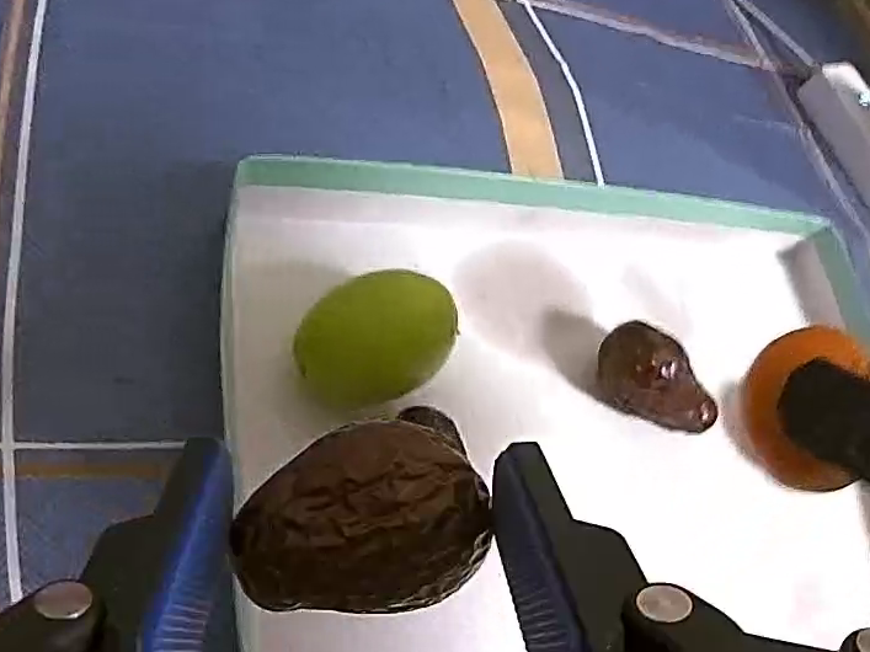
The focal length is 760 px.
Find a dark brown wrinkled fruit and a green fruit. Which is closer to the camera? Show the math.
Dark brown wrinkled fruit: at (378, 522), depth ≈ 10.9 cm
Green fruit: at (378, 333), depth ≈ 21.5 cm
Depths: 10.9 < 21.5
Closer: dark brown wrinkled fruit
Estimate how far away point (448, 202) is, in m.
0.27
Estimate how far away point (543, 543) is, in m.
0.09
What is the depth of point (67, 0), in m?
0.29
